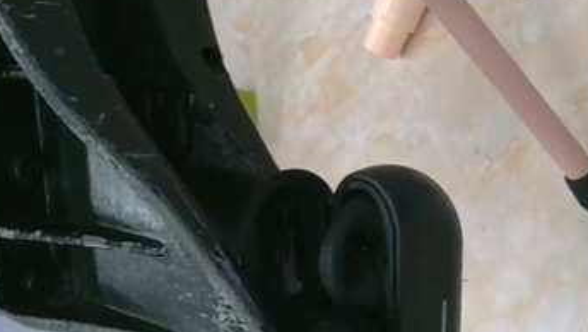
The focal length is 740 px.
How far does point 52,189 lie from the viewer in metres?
0.193

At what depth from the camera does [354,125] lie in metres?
0.530

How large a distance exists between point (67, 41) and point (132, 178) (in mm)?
37

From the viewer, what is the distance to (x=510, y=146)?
405mm

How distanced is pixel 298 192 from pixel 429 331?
0.141 feet

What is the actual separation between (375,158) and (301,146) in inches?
3.69

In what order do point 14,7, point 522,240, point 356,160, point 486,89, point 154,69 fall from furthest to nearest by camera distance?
1. point 356,160
2. point 486,89
3. point 522,240
4. point 154,69
5. point 14,7

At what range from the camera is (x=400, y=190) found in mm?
152

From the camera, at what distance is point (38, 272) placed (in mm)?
194

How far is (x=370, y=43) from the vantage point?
0.487 meters

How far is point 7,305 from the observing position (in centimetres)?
19.0

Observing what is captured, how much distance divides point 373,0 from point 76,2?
35.7cm

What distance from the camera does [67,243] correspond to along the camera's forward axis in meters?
0.183

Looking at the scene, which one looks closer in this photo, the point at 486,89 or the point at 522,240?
the point at 522,240

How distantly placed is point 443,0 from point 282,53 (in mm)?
342

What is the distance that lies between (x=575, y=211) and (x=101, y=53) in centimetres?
25.2

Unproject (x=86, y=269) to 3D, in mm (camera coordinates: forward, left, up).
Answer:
(191, 53, -27)

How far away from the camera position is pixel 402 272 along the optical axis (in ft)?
0.494

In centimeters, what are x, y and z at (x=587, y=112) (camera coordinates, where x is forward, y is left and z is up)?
(36.6, -14.7, 2.7)

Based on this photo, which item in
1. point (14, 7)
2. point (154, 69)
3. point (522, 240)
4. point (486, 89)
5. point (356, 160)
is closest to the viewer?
point (14, 7)

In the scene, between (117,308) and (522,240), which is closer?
(117,308)

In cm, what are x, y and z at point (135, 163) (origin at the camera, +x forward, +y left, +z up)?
(16.9, 3.5, 0.0)
